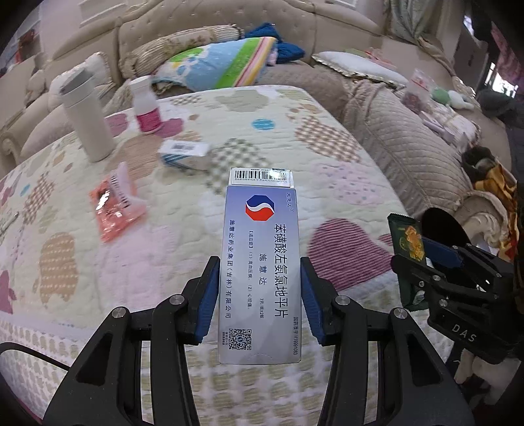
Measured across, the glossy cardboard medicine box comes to 44 mm.
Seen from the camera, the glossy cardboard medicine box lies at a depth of 107 mm.
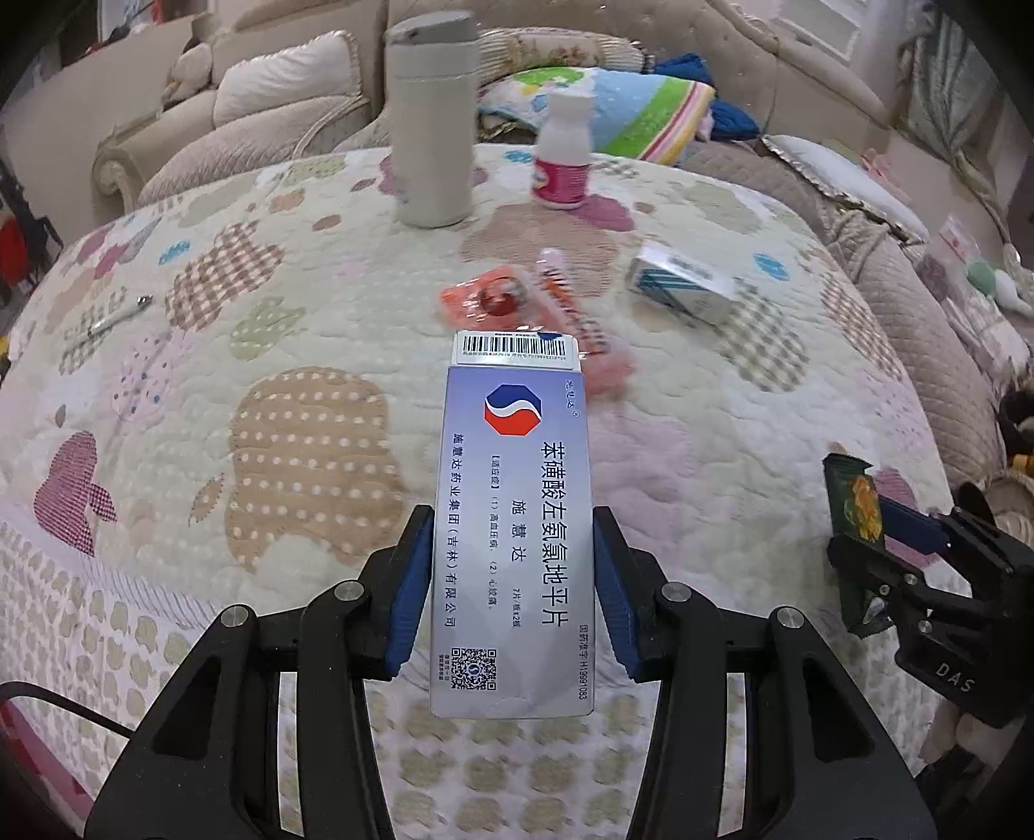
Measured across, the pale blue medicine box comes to 45 mm.
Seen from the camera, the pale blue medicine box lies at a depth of 113 mm.
